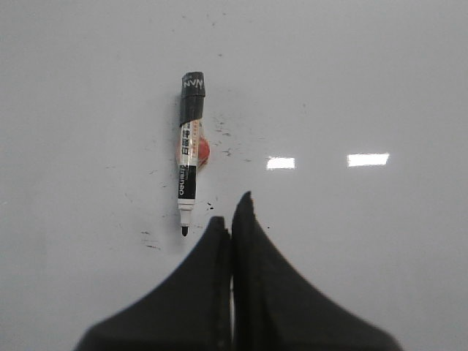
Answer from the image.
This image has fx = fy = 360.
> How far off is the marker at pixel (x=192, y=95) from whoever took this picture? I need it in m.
0.303m
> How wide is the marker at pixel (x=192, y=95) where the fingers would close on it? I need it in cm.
1.7cm
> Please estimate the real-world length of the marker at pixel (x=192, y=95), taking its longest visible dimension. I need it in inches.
5.2in
